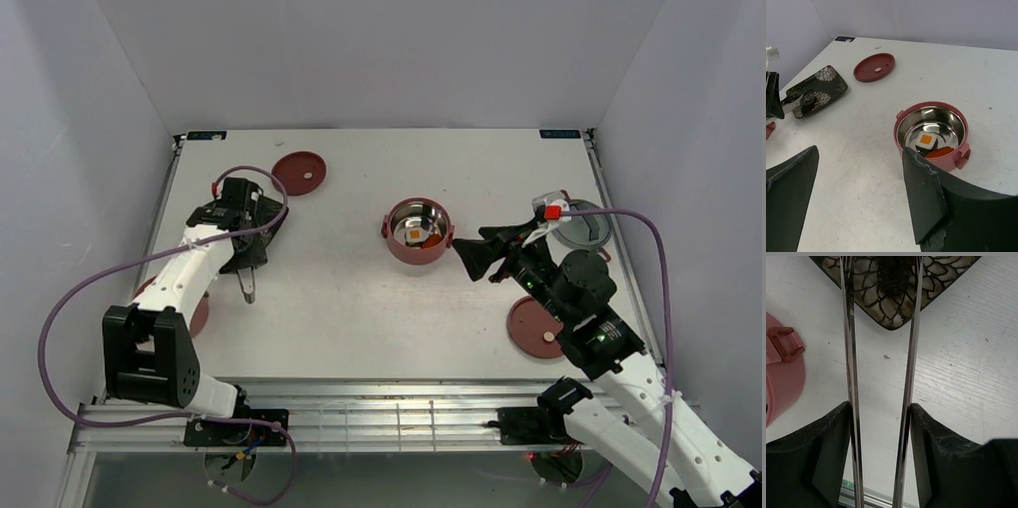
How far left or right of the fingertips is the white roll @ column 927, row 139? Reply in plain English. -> About 130 mm to the right.
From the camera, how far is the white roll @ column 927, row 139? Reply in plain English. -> 437 mm.
